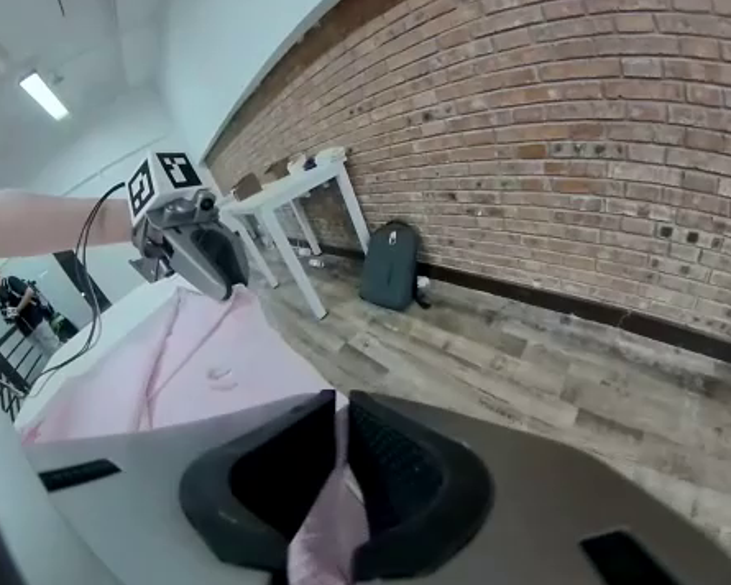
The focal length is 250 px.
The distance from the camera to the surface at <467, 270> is 47.7 inches.
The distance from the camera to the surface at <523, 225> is 34.0 inches.
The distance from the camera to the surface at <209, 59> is 47.2 inches.
